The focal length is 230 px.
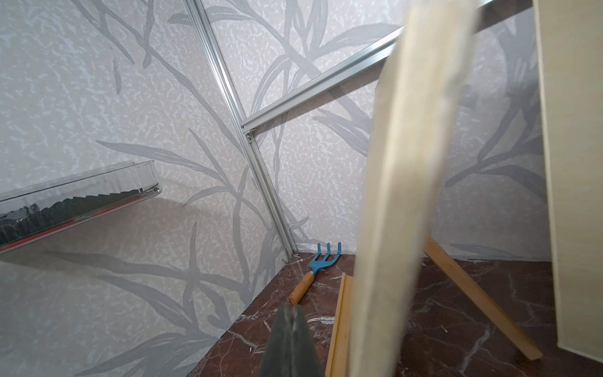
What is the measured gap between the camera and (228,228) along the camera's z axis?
1.964ft

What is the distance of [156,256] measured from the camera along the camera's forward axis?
0.463 meters

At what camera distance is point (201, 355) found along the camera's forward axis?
19.73 inches

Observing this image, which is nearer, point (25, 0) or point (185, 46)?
point (25, 0)

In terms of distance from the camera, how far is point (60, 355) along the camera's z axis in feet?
1.119

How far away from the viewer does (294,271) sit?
604mm

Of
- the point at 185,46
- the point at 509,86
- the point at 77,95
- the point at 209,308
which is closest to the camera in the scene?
the point at 509,86

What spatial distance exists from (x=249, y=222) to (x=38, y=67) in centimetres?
50.8

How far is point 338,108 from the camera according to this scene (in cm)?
50.5

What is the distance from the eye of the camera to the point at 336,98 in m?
0.500

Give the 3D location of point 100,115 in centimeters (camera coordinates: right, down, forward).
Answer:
(-39.8, -13.5, 42.0)

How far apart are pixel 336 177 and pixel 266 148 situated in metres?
0.226

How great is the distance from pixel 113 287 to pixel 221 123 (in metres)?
0.426

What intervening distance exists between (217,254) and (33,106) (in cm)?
42.9

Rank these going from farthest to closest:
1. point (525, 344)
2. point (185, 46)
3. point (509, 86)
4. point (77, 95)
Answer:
1. point (185, 46)
2. point (77, 95)
3. point (509, 86)
4. point (525, 344)

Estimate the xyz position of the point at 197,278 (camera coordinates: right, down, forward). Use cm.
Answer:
(-24.8, 19.8, 52.1)

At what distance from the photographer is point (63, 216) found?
0.304 metres

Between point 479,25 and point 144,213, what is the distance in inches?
26.11

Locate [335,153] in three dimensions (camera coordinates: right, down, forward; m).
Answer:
(0.081, -0.078, 0.548)

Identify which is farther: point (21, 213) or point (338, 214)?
point (338, 214)

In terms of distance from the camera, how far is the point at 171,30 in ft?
1.804

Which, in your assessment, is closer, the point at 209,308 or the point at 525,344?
the point at 525,344

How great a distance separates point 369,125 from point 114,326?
0.613 meters
